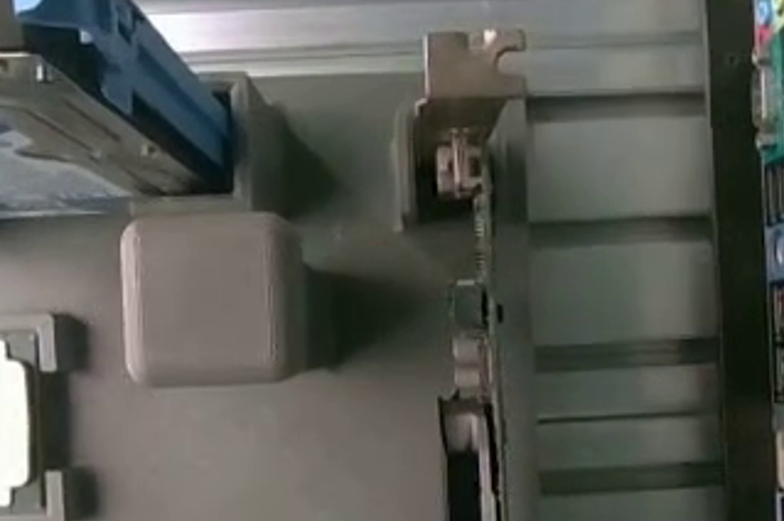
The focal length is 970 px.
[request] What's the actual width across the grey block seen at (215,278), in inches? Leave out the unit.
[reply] 1.2
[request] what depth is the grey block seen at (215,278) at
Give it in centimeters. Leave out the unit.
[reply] 16.2
